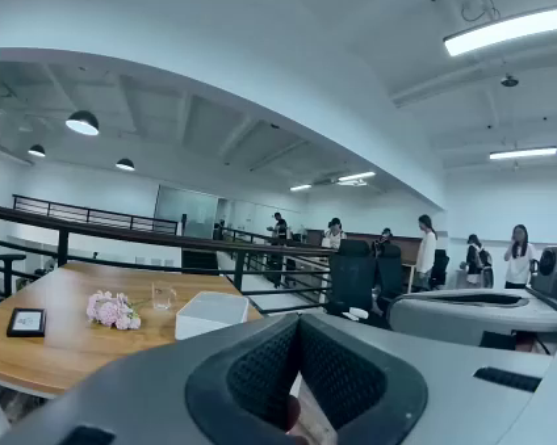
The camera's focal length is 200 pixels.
In terms of depth, which comes first from the camera: the spot at pixel (432, 66) or the spot at pixel (247, 193)? spot at pixel (432, 66)
Tell me which of the spot at pixel (335, 268) and the spot at pixel (170, 318) is more distant from the lens. spot at pixel (335, 268)
Distance of the spot at pixel (327, 133) from the lens, in feet? 6.7
Find the real distance, not the image one, between the spot at pixel (432, 66) and the spot at pixel (335, 268). (in feet) 10.4
For this image, determine the depth of the spot at pixel (319, 197). (in feet) 20.0
What's the camera's distance to the spot at pixel (378, 109), in feet? 8.4
